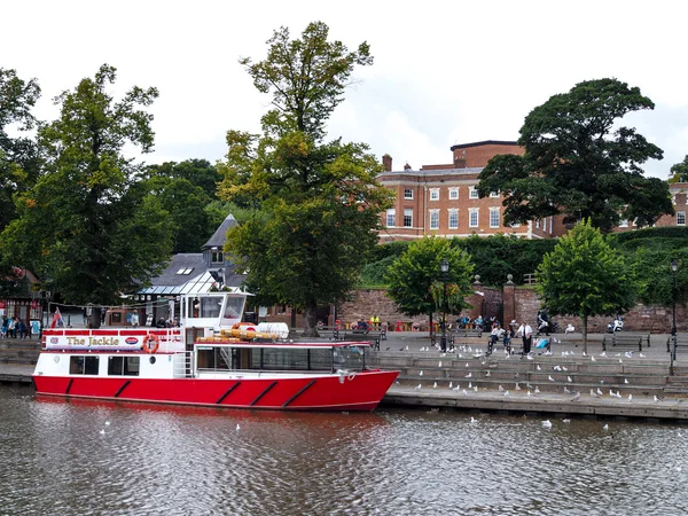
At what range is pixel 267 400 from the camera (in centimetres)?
2900

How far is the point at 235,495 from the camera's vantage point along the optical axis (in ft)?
58.4

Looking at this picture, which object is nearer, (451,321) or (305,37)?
(305,37)

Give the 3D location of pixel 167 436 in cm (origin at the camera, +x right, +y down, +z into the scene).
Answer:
(-562, 569, 2461)

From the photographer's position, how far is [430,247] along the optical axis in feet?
158

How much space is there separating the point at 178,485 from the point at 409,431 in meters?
8.85

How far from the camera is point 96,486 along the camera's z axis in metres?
18.4

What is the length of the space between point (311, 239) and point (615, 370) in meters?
16.3

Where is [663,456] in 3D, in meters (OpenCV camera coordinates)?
(8.70, 5.42, 21.00)

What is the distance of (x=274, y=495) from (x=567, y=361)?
58.3 ft

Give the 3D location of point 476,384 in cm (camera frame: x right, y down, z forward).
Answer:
(518, 495, 3014)

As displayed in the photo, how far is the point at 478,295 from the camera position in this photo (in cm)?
5738

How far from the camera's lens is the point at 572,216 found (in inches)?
2574

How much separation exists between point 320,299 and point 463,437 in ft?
58.1

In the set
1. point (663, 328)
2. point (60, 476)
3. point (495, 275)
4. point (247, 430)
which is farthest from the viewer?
point (495, 275)

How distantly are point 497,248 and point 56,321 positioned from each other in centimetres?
3928

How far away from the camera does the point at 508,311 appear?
55.7 meters

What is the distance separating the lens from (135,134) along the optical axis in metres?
43.2

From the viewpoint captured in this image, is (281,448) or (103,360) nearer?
(281,448)

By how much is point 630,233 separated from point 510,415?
4177 cm

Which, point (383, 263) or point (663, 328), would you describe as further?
point (383, 263)

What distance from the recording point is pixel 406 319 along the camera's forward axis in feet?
192

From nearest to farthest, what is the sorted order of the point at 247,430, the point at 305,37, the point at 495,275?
the point at 247,430 → the point at 305,37 → the point at 495,275
